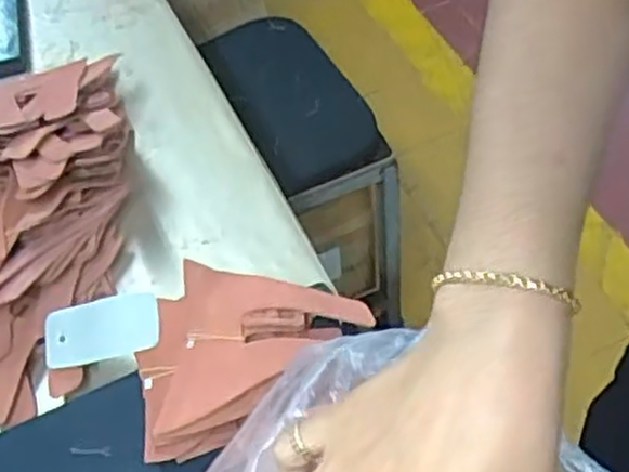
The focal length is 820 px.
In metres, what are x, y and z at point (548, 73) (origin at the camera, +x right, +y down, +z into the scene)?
(0.094, -0.065, 0.327)

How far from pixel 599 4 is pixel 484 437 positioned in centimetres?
18.0

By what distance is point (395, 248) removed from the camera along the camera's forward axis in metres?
1.370

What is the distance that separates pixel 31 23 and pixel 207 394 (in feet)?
2.030

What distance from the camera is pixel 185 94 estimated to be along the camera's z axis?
0.930 meters

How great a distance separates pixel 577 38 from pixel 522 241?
0.305 ft

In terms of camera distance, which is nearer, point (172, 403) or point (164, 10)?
point (172, 403)

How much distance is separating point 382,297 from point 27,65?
2.436 ft

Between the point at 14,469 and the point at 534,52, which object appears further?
the point at 14,469

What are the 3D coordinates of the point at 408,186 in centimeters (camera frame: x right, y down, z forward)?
(20.2, -10.5, 174.3)

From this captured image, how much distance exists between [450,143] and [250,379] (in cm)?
127.5

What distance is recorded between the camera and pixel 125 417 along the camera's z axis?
2.154 feet

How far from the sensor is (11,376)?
0.708 m

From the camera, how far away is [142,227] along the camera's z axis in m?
0.802

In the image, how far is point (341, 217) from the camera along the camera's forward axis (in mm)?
1217

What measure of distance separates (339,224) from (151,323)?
0.585 meters

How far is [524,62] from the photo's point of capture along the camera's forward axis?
33.2cm

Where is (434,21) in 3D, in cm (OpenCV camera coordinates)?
(30.4, -54.4, 206.6)

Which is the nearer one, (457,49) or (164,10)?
(164,10)

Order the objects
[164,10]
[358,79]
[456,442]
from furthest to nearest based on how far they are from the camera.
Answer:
[358,79] > [164,10] > [456,442]

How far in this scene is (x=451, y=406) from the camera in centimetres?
28.8

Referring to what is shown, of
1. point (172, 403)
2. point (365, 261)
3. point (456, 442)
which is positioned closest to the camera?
point (456, 442)

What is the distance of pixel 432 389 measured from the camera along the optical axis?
0.957ft
